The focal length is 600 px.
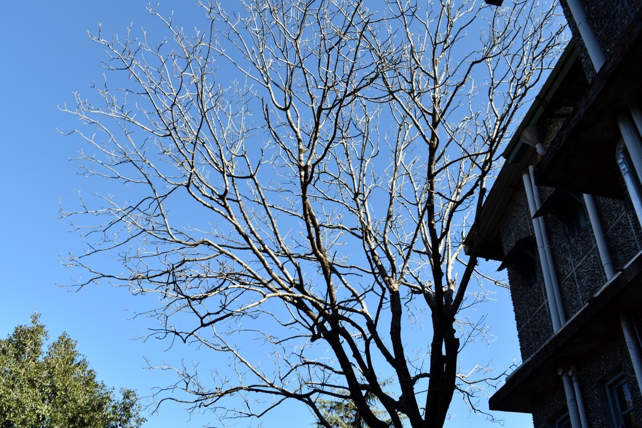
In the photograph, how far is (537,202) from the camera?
35.5 feet

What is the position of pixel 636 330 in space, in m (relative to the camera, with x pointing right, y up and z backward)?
(3.90, -1.44, -7.47)

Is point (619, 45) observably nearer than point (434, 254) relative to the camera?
Yes

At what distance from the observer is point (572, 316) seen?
9.18 metres

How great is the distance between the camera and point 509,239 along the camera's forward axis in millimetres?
12516

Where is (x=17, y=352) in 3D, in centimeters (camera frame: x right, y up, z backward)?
(-1173, -536, -2333)

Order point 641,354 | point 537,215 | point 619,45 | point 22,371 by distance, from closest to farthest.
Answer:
1. point 619,45
2. point 641,354
3. point 537,215
4. point 22,371

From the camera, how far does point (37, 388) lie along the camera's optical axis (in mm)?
21078

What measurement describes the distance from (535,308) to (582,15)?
6.10 meters

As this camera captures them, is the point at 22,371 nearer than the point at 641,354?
No

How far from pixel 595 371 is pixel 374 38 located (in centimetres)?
570

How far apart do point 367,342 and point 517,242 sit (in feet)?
15.8

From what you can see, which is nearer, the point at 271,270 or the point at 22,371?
the point at 271,270

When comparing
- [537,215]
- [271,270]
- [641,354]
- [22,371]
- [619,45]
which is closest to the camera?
[619,45]

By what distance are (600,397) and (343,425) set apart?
1218 cm

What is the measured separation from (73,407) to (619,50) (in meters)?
21.0

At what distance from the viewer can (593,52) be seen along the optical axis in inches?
242

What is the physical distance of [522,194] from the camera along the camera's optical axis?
1190cm

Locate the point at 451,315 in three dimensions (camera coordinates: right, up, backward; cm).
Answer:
(168, -130, -777)

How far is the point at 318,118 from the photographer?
8430 mm

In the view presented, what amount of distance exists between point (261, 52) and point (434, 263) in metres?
4.11

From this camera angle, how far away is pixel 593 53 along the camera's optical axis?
613 centimetres

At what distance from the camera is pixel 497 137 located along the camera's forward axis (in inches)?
311
